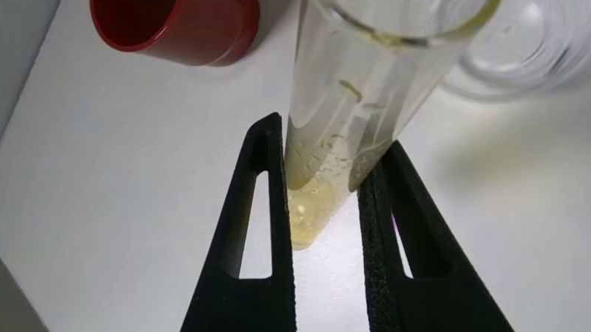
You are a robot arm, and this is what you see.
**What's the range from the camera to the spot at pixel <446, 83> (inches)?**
11.2 inches

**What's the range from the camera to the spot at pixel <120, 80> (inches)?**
16.4 inches

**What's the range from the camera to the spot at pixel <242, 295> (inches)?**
3.2 inches

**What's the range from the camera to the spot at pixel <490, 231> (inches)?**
10.9 inches

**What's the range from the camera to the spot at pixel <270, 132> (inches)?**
4.8 inches

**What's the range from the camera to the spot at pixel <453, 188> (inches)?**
11.2 inches

